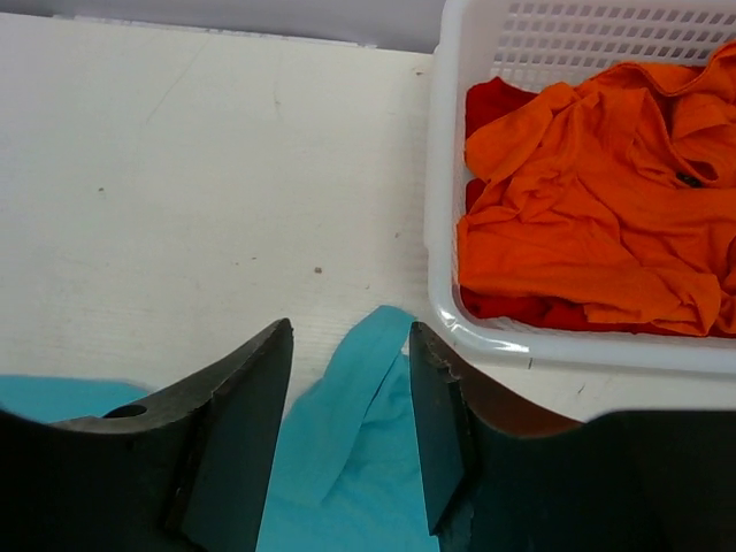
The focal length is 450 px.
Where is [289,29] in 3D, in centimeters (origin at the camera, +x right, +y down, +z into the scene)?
(-7.5, -23.9, 42.2)

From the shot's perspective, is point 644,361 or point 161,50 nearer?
point 644,361

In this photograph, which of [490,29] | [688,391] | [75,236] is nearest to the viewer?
[490,29]

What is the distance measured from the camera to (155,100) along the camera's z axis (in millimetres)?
411

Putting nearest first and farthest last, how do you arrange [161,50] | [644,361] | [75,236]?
[644,361] < [75,236] < [161,50]

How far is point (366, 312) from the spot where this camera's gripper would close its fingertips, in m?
0.224

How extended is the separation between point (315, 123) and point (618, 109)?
9.86 inches

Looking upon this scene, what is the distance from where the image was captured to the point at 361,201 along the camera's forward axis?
39.1 cm

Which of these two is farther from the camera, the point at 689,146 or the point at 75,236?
the point at 75,236

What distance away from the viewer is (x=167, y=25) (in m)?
0.430

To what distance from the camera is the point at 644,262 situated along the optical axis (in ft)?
1.124

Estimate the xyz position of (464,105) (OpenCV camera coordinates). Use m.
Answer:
(0.077, -0.143, 0.360)

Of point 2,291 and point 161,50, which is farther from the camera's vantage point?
point 161,50

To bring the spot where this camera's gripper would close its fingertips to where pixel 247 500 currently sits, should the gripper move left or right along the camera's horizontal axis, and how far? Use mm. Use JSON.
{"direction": "left", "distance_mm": 20}

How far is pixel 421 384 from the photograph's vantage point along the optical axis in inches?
4.92

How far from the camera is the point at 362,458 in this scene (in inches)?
13.75

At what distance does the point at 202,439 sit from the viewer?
70 mm

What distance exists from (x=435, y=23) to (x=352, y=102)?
10.0 cm

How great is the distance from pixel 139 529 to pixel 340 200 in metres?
0.349

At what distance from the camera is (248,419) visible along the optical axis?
9.8 cm

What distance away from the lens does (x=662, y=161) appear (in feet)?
1.168

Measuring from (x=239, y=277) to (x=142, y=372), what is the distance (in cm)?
11.0

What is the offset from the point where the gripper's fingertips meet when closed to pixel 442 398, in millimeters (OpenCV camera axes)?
(22, 8, -56)

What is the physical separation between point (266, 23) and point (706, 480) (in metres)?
0.480

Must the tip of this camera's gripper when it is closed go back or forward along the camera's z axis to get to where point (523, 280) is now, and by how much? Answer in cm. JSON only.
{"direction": "forward", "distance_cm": 16.1}

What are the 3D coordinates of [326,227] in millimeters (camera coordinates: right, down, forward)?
(-36, -48, 387)

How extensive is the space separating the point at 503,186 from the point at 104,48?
391 millimetres
